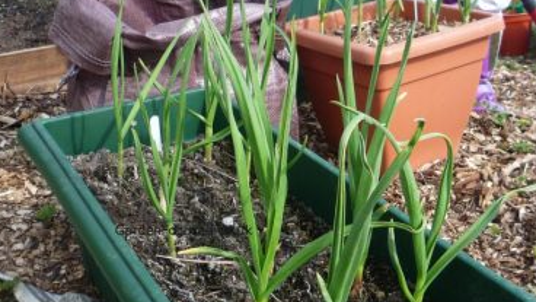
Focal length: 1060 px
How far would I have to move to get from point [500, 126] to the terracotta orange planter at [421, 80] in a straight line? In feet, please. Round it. 1 ft
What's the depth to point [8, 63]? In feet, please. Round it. 7 ft
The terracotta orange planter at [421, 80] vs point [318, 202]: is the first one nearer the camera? no
